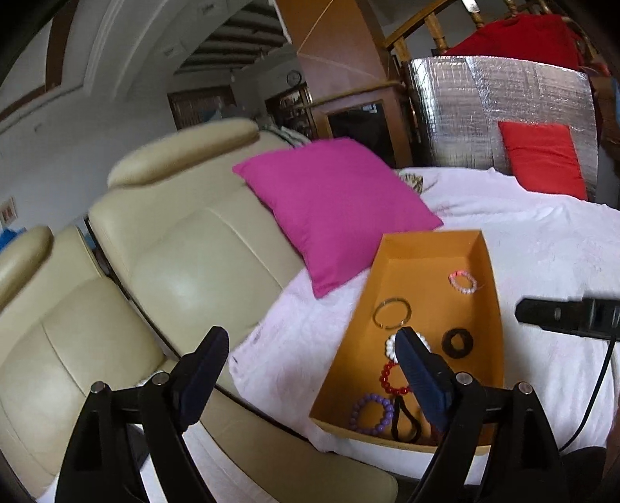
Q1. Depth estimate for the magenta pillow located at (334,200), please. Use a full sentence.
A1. Measured from the camera, the magenta pillow located at (334,200) is 19.4 inches away.

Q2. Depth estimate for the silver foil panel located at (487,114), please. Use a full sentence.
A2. Measured from the camera, the silver foil panel located at (487,114) is 29.5 inches away.

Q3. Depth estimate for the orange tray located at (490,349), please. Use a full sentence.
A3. Measured from the camera, the orange tray located at (490,349) is 8.6 inches away.

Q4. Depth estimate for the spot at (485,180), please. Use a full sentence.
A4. Measured from the camera, the spot at (485,180) is 24.1 inches away.

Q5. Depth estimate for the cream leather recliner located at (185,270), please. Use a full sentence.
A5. Measured from the camera, the cream leather recliner located at (185,270) is 16.9 inches away.

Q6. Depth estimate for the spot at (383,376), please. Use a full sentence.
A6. Measured from the camera, the spot at (383,376) is 10.6 inches away.

